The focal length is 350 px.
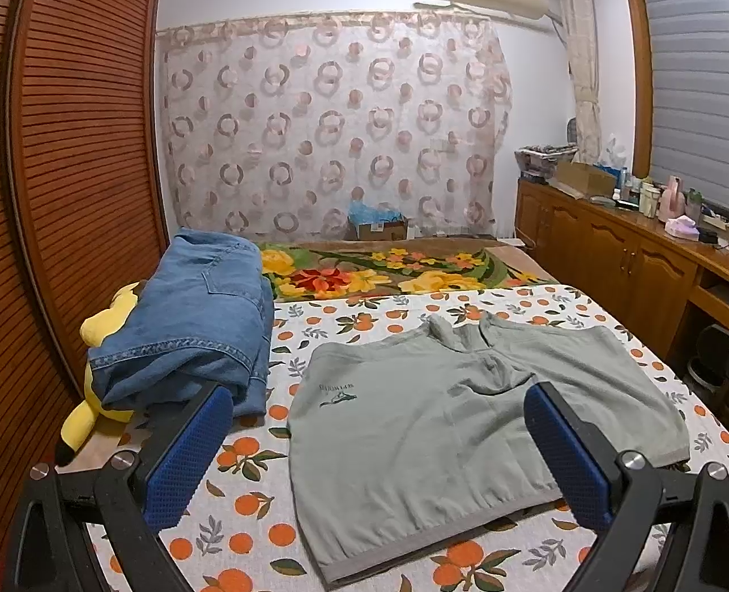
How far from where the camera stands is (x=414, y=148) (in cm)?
205.0

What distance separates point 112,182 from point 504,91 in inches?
88.72

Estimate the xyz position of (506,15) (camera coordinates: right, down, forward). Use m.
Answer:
(0.939, -1.899, 1.658)

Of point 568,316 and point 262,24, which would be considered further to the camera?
point 262,24

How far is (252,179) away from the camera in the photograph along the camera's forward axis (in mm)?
2053

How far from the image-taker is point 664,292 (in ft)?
3.482

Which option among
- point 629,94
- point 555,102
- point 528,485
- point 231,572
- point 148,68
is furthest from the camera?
point 555,102

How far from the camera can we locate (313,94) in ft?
6.105

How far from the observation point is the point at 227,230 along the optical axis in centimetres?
217.8

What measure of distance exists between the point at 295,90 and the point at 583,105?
183.2cm

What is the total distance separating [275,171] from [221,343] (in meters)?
1.964

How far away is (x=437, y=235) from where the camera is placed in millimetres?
2265

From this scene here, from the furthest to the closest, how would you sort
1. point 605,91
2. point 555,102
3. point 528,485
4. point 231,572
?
1. point 555,102
2. point 605,91
3. point 528,485
4. point 231,572

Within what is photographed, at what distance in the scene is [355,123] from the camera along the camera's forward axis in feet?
6.440

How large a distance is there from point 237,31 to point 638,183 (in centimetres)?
255.4

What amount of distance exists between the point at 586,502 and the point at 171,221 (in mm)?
2543

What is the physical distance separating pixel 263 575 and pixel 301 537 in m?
0.045

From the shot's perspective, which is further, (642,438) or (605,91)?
(605,91)

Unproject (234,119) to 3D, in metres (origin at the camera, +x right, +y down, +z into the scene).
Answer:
(-0.815, -1.087, 1.876)

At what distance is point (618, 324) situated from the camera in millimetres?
452

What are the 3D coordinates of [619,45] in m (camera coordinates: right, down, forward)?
(1.548, -1.537, 1.289)

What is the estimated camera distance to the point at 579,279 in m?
1.653

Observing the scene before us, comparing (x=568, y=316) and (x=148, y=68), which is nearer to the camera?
(x=568, y=316)
